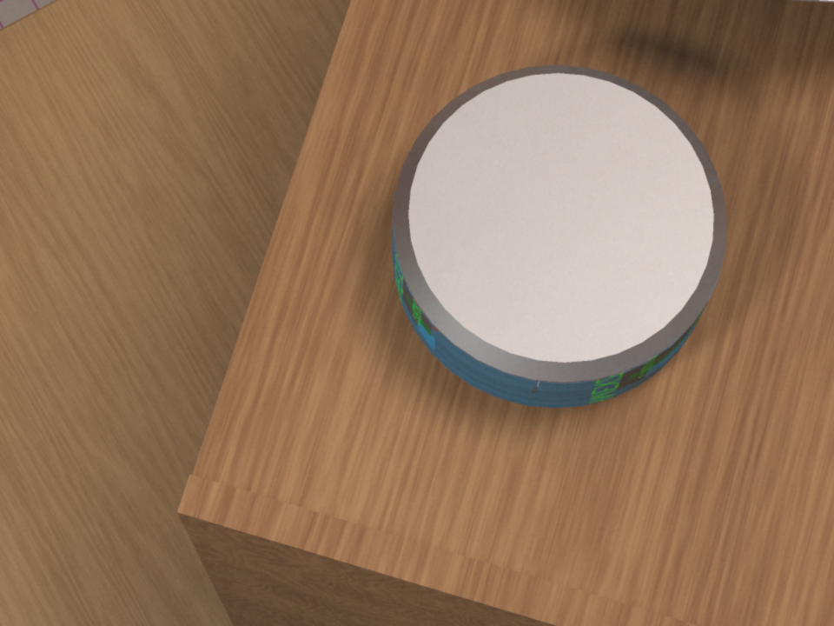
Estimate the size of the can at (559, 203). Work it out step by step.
Physical size ≈ 8.8 cm
Opposite edges: (559, 65), (559, 407)
Apparent size = 407 - 65 = 342 px
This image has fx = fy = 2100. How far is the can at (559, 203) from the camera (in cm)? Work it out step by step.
Distance from the camera = focal length · physical size / apparent size = 2100 · 8.8 / 342 = 54.0 cm
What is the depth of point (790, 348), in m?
0.557
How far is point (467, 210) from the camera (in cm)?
53.0
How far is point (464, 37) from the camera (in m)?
0.581
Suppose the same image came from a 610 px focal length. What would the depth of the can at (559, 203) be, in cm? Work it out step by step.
Distance from the camera = focal length · physical size / apparent size = 610 · 8.8 / 342 = 15.7 cm
